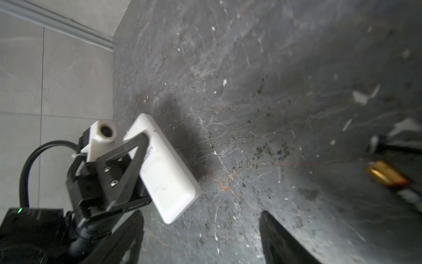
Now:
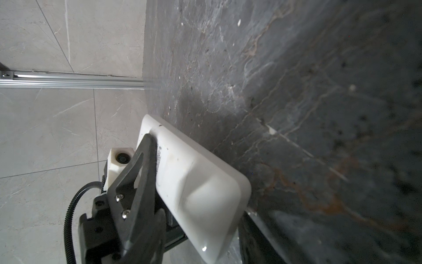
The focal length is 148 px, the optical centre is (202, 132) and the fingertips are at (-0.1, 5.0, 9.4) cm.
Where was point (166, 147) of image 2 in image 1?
[156, 150]
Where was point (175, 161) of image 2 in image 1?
[161, 162]
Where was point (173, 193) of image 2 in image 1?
[154, 180]
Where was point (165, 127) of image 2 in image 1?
[158, 134]
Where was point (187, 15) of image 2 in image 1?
[185, 49]
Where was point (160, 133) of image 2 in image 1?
[153, 137]
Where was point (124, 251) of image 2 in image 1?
[109, 206]
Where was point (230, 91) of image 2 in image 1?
[200, 122]
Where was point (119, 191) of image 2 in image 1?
[108, 163]
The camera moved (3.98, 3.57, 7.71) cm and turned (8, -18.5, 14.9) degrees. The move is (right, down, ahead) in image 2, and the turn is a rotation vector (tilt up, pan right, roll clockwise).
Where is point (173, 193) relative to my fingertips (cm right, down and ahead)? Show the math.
In image 1: (154, 180)
Lens distortion: small
With the camera's turn undone = (154, 180) rotated by (-8, 18.5, -14.9) degrees = (218, 207)
Shift in x = 218 - 173 = 45 px
Pixels from centre = 218 - 202 = 16 px
Depth = (focal length · move right - pixels from centre · move ahead) / shift = (148 · 3.98 - 16 · 7.71) / 45 = (589.04 - 123.36) / 45 = 465.68 / 45 = 10.3 cm
Right of the camera ≈ -2.1 cm
Down from the camera ≈ 4.0 cm
From the fingertips = (right, down, depth) - fingertips = (-2.1, 4.0, 10.3) - (-0.1, 5.0, 9.4) = (-2.0, -1.0, 0.9) cm
Between the fingers? maybe
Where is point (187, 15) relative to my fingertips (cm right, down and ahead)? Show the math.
In image 1: (185, 49)
Lens distortion: small
With the camera's turn undone = (185, 49) rotated by (-8, 18.5, -14.9) degrees = (215, 75)
Shift in y = 75 - 15 = 60 px
Pixels from centre = 75 - 132 = -57 px
Depth = (focal length · move down - pixels from centre · move ahead) / shift = (148 · 3.57 - (-57) · 7.71) / 60 = (528.36 - (-439.47)) / 60 = 967.83 / 60 = 16.1 cm
Right of the camera ≈ -1.6 cm
Down from the camera ≈ -12.0 cm
From the fingertips = (right, down, depth) - fingertips = (-1.6, -12.0, 16.1) - (-0.1, 5.0, 9.4) = (-1.5, -17.0, 6.7) cm
Between the fingers? no
